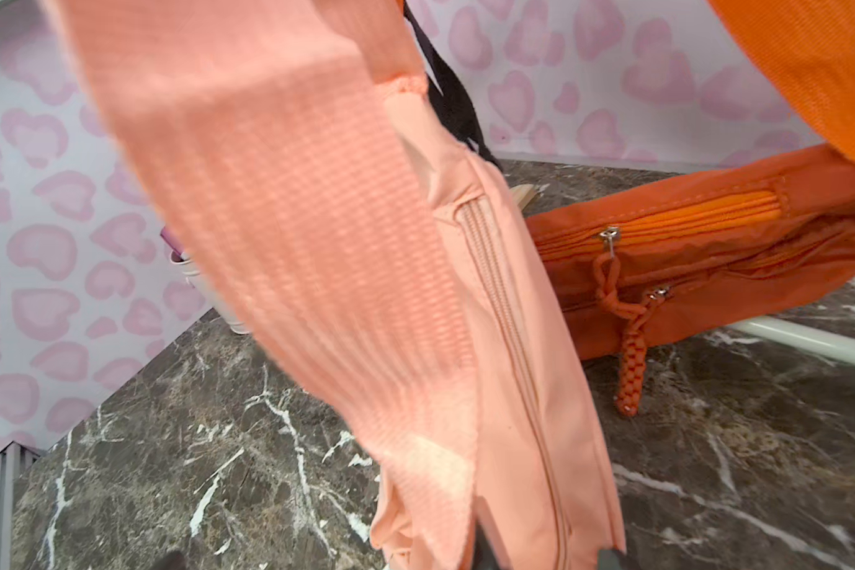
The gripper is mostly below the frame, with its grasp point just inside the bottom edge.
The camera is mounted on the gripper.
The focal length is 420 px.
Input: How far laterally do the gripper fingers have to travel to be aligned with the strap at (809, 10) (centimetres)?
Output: right: 15.4cm
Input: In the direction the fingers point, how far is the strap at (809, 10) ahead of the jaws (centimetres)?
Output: 12.8cm
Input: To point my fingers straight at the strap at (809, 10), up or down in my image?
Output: up
